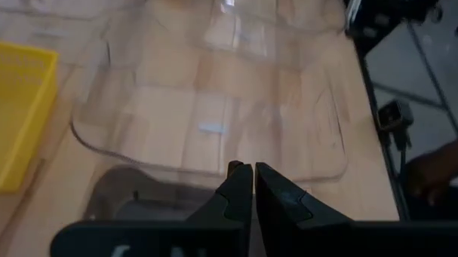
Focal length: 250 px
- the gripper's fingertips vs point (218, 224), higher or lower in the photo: higher
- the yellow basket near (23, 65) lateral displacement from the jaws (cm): 23.8 to the left
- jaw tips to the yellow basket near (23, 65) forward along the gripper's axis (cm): 17.3
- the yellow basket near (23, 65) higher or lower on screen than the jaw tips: higher
